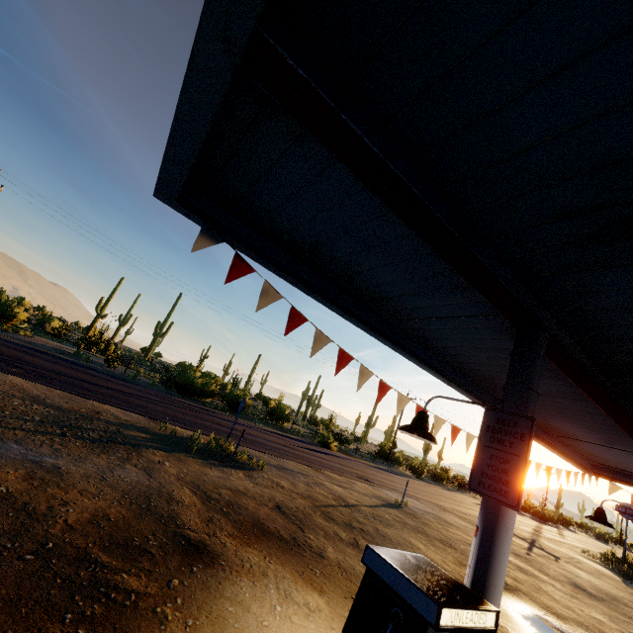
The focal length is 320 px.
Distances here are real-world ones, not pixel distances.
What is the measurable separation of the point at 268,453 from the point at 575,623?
10271 millimetres

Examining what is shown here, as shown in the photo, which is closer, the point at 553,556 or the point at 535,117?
the point at 535,117

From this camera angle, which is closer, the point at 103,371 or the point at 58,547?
the point at 58,547

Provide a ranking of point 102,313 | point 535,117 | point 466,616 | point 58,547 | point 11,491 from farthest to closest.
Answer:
point 102,313
point 11,491
point 58,547
point 466,616
point 535,117

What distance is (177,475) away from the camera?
6902mm

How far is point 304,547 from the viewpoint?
606 centimetres

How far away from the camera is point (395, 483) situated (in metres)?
20.4

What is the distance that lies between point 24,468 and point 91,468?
3.32 feet

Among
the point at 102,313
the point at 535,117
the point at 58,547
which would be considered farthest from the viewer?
the point at 102,313

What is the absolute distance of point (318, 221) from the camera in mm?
3404

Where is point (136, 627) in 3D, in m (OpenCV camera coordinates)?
(-1.70, 2.95, 3.00)

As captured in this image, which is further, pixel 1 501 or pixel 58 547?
pixel 1 501

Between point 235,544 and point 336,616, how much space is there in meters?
1.79

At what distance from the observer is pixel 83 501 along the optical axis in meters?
4.56

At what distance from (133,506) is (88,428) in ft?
11.2

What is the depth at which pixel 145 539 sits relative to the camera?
4.30m

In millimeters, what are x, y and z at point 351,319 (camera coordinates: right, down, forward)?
(556, 55, 5016)

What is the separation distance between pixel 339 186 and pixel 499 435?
276 cm

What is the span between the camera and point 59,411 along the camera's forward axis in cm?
779

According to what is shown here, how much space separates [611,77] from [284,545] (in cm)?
715

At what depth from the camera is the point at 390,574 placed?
83.1 inches

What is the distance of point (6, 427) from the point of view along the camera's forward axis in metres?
5.84

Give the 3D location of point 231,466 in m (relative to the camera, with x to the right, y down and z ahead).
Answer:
(-2.47, 4.37, 9.23)
